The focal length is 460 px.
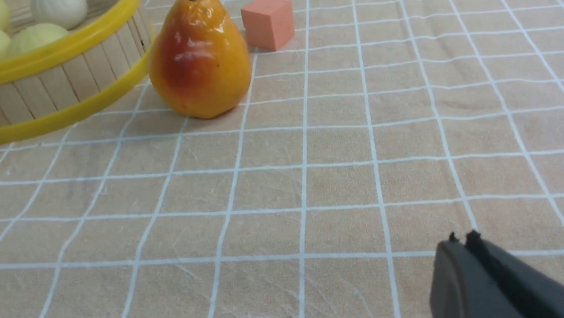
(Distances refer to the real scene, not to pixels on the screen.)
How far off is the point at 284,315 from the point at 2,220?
0.213 metres

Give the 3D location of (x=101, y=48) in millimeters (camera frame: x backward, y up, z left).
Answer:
(-384, 92, 150)

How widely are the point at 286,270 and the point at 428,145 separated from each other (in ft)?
0.444

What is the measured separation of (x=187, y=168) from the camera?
1.081ft

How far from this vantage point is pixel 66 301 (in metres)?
0.261

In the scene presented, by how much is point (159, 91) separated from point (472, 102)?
0.767 ft

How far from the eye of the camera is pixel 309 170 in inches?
12.30

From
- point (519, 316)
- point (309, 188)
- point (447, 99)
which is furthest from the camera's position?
point (447, 99)

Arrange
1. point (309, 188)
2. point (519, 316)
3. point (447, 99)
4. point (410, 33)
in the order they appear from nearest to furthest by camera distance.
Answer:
1. point (519, 316)
2. point (309, 188)
3. point (447, 99)
4. point (410, 33)

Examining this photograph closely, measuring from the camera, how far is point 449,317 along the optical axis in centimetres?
8.6

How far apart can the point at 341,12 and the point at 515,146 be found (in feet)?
0.785

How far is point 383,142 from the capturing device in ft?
1.061

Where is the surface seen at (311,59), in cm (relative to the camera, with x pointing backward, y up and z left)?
(-41.7, 9.0, -2.7)

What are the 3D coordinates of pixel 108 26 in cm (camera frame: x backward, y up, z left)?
(-38.5, 11.0, 14.4)

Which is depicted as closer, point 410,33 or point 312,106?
point 312,106

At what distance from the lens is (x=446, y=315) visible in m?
0.088

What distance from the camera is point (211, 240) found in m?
0.279

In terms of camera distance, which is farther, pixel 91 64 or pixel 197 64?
pixel 91 64

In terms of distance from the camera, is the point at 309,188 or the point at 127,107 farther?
the point at 127,107

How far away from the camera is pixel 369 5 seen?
477mm

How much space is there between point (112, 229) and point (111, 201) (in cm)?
2.6

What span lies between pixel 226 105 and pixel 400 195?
0.151 metres

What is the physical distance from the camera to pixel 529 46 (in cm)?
38.5
